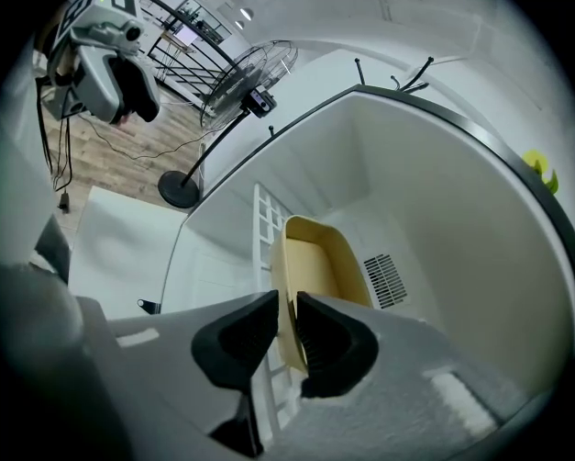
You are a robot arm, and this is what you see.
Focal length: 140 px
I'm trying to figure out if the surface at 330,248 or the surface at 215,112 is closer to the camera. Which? surface at 330,248
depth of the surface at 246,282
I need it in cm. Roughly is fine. 36
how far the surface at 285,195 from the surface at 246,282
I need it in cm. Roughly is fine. 26
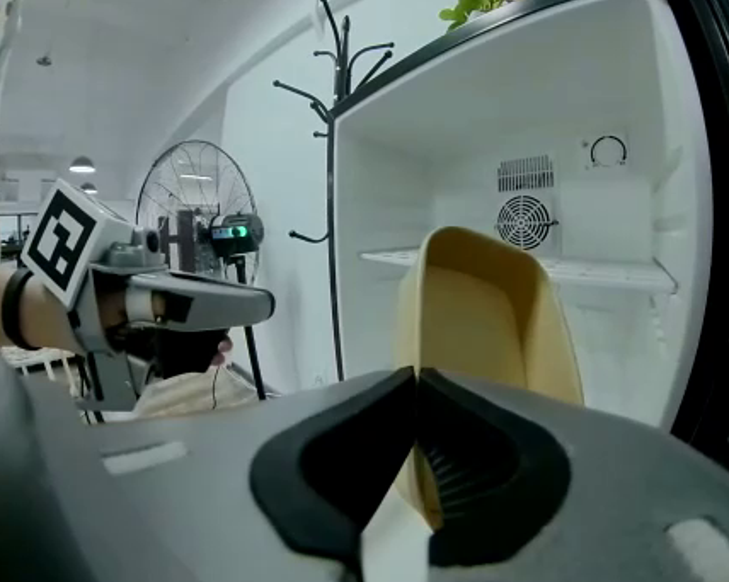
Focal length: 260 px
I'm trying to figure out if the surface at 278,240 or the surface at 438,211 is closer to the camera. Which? surface at 438,211
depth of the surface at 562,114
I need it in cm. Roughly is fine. 21
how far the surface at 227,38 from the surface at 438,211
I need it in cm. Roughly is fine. 219
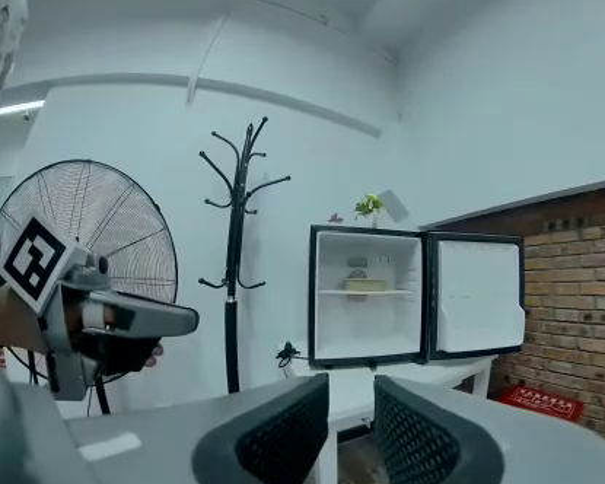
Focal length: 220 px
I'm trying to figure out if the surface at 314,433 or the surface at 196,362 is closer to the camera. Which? surface at 314,433
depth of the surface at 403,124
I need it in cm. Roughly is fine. 147
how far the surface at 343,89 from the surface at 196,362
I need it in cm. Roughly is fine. 185
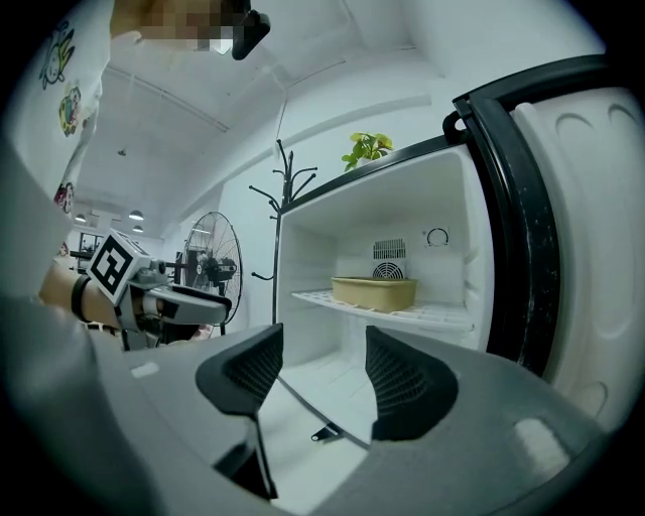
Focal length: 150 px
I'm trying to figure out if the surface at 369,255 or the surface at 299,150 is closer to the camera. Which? surface at 369,255
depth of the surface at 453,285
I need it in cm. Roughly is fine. 25
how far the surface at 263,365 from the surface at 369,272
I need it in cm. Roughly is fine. 37
